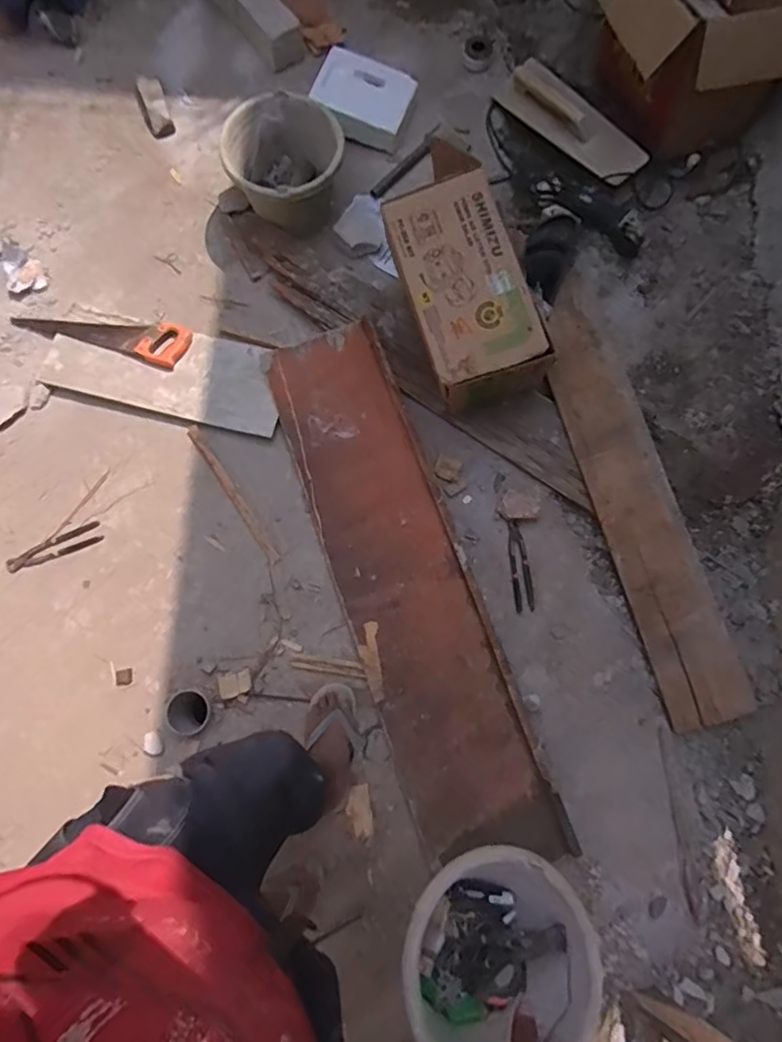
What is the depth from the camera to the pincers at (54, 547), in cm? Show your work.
Opposite edges: (5, 565), (99, 527)
Actual size across the line of sight ≈ 24.3 cm
Size in pixels = √((99 − 5)² + (565 − 527)²) = 101 px
Focal length ≈ 590 px
Distance = focal length × actual size ÷ size in pixels = 590 × 24.3 ÷ 101 = 142.0 cm
